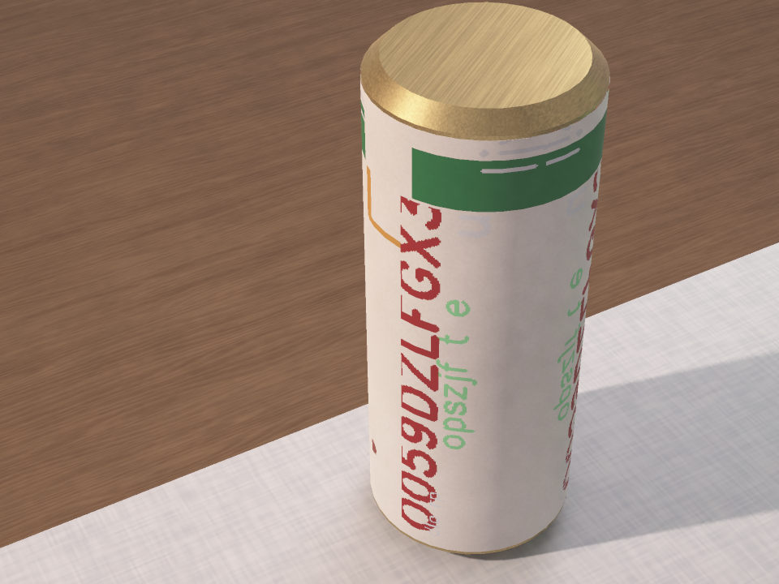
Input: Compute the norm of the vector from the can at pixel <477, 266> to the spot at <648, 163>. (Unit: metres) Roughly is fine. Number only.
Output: 1.9
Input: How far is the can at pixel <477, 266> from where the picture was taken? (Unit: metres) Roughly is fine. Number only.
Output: 0.3
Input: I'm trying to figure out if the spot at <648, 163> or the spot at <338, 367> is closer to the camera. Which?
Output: spot at <338, 367>
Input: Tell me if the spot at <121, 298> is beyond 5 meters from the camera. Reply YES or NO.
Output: NO
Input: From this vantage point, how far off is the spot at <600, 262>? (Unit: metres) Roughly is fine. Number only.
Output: 1.9
